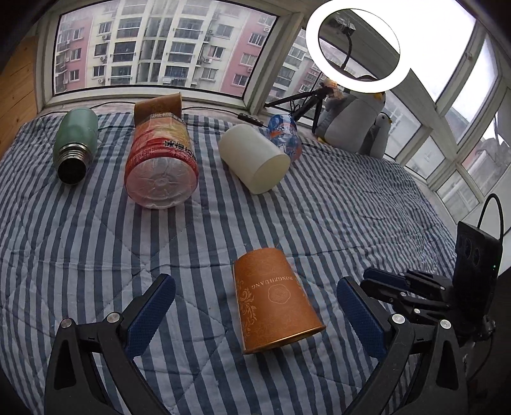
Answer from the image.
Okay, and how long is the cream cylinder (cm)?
11.0 cm.
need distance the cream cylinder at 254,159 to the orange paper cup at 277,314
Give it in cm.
18.6 cm.
